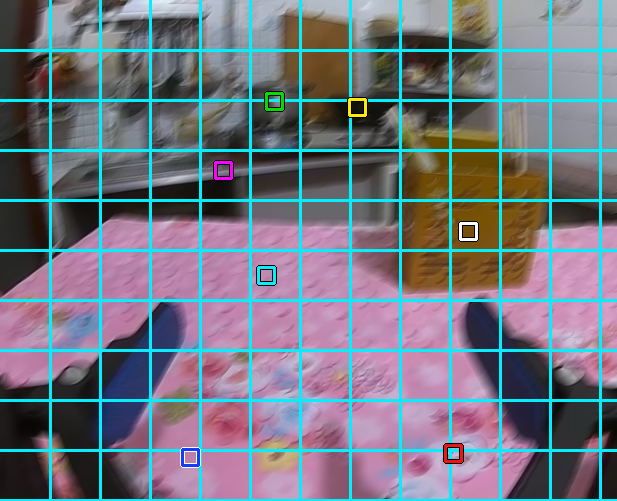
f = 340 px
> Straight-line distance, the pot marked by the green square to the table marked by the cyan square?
100 cm
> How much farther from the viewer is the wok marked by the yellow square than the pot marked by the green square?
20 cm
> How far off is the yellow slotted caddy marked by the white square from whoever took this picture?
32 cm
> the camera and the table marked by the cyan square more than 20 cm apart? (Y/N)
Y
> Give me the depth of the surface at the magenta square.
98 cm
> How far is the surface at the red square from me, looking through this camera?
16 cm
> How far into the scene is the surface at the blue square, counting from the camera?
16 cm
